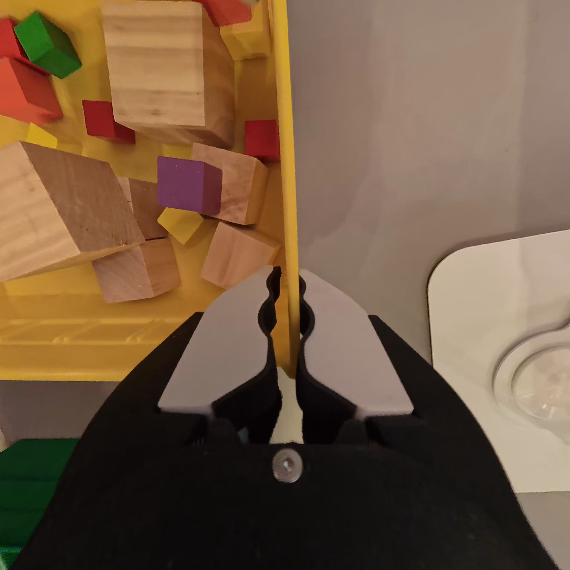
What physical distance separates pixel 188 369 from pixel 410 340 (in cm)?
18.8

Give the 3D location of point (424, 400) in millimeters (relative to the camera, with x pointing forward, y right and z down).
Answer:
(65, 36, 30)

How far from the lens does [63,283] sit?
0.693 feet

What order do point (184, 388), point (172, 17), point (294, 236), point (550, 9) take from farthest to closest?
point (550, 9) → point (172, 17) → point (294, 236) → point (184, 388)

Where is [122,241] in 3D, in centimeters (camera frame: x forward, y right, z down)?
(15.2, -9.6, -2.5)

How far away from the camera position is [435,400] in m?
0.065

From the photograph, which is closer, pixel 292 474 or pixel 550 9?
pixel 292 474

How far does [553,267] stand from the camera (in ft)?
0.583

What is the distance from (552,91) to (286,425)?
31.2cm

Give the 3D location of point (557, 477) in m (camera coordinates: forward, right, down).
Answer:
(0.215, 0.234, 0.167)

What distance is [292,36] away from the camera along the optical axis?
16.8 centimetres

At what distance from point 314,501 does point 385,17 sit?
0.787 ft

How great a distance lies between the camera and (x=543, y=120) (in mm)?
162

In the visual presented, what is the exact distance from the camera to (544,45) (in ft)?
0.505

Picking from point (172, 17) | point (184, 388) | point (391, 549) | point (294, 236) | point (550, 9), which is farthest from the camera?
point (550, 9)

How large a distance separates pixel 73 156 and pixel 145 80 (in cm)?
5.5

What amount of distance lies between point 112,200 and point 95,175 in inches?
0.56

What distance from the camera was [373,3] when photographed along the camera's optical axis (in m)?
0.159

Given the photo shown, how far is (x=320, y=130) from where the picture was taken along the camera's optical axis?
0.179 meters

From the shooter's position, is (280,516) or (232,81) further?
(232,81)

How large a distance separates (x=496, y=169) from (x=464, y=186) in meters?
0.021

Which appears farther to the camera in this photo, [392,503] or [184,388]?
[184,388]

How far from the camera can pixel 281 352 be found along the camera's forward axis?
126 millimetres
